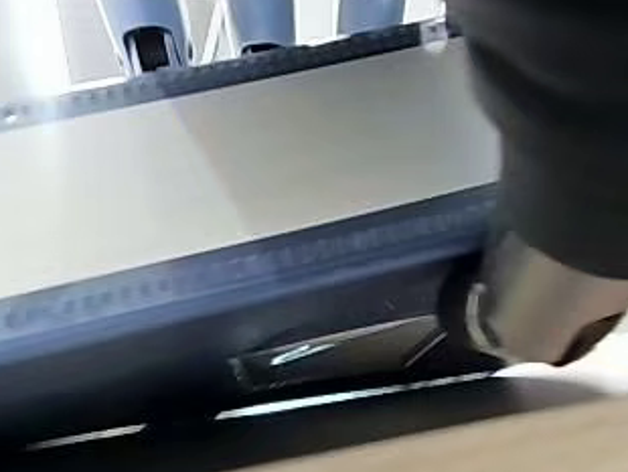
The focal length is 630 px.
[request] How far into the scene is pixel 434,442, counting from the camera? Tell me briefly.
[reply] In this image, the depth of pixel 434,442 is roughly 8.9 centimeters.
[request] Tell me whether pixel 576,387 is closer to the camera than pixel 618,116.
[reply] no
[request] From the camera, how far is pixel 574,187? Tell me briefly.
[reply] Measured from the camera, pixel 574,187 is 7.3 centimeters away.
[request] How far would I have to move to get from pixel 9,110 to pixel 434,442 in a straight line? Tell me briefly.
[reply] Pixel 9,110 and pixel 434,442 are 8.3 centimeters apart.
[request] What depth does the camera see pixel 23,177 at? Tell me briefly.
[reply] The distance between the lens and pixel 23,177 is 9.8 centimeters.
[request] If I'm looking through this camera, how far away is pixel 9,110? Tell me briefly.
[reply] In camera coordinates, pixel 9,110 has a depth of 10.4 centimeters.
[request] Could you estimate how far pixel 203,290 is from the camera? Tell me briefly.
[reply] Along the camera's viewing axis, pixel 203,290 is 9.3 centimeters out.
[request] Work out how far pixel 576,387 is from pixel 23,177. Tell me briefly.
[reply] The straight-line distance between pixel 576,387 and pixel 23,177 is 9.7 centimeters.
